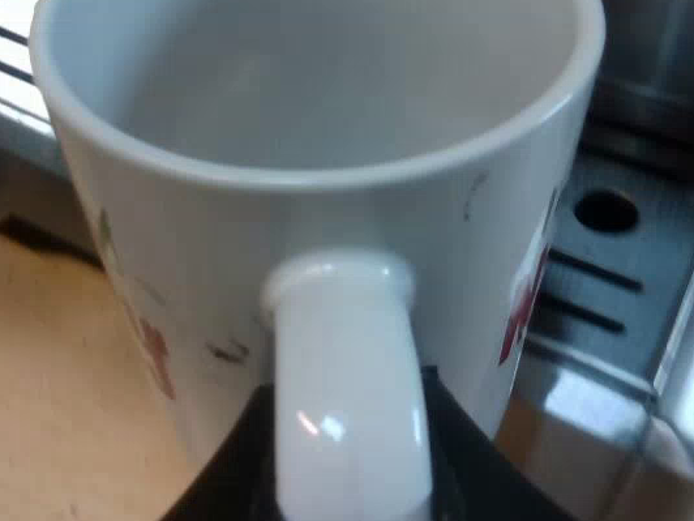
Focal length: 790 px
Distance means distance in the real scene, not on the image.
Point column 0, row 490 and point column 629, row 111 are 242 millimetres apart.
Given point column 632, row 11 and point column 385, row 128, the farther one from the lens is point column 632, row 11.
The z-distance from the camera to point column 626, row 385 is 210 millimetres.
